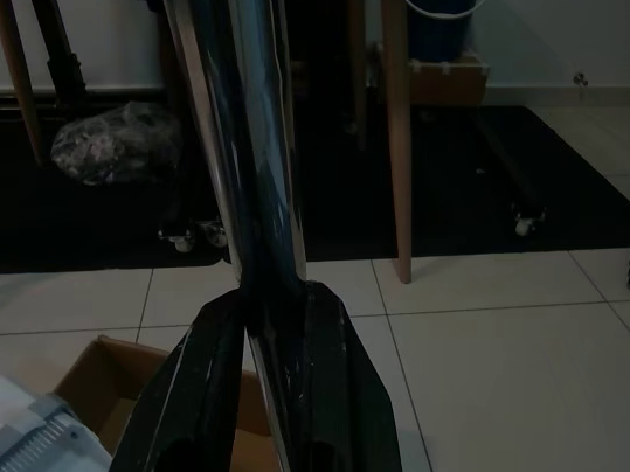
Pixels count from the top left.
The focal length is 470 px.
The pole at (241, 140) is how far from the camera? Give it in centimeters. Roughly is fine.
8 centimeters.
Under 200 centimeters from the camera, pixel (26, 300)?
Yes.
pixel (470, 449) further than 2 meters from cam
No.
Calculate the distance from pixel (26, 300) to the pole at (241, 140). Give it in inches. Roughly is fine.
44 inches.
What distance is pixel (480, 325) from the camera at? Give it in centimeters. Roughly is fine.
99 centimeters.
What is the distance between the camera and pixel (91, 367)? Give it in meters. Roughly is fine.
0.73 meters.
